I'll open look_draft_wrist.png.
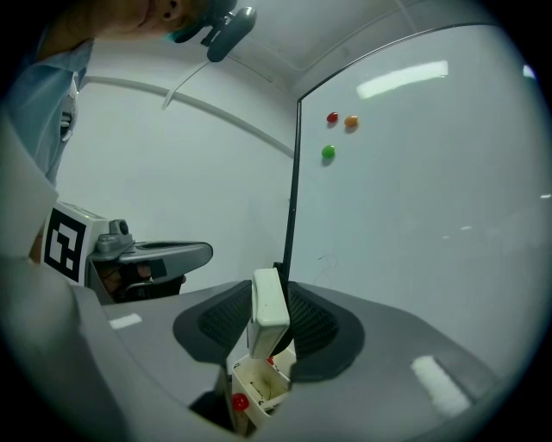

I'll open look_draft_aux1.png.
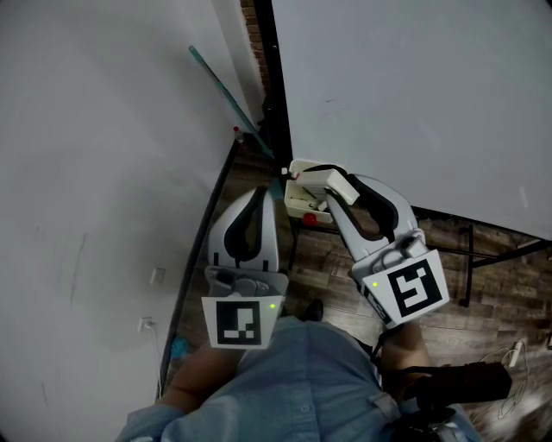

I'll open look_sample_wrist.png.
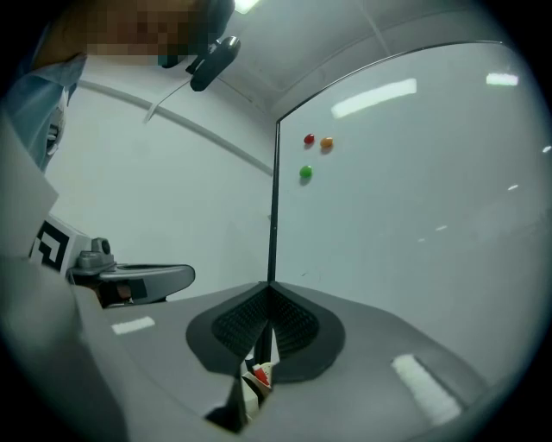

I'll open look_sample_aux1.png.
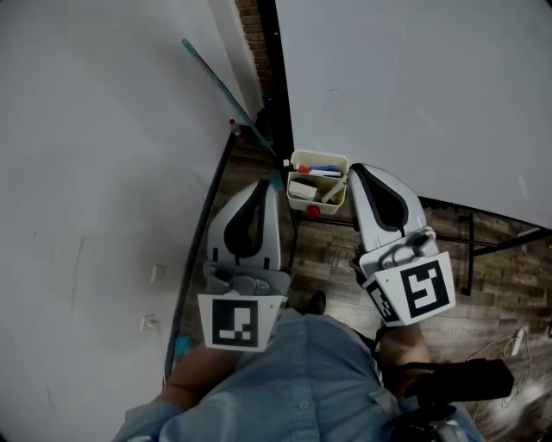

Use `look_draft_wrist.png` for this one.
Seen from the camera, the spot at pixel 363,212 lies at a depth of 16.2 cm.
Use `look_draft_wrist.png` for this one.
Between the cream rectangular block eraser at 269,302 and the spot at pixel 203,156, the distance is 97.6 cm.
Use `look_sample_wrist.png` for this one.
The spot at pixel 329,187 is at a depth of 21.9 cm.
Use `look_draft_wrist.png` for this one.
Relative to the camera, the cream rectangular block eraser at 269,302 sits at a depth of 9.7 cm.
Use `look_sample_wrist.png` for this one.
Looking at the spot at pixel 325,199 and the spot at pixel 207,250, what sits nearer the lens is the spot at pixel 325,199.
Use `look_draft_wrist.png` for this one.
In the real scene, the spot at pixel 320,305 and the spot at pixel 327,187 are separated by 19.8 cm, point to point.
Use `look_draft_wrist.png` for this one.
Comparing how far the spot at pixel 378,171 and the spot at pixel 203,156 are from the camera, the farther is the spot at pixel 203,156.
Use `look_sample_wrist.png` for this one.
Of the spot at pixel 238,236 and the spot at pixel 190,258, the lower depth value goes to the spot at pixel 190,258.
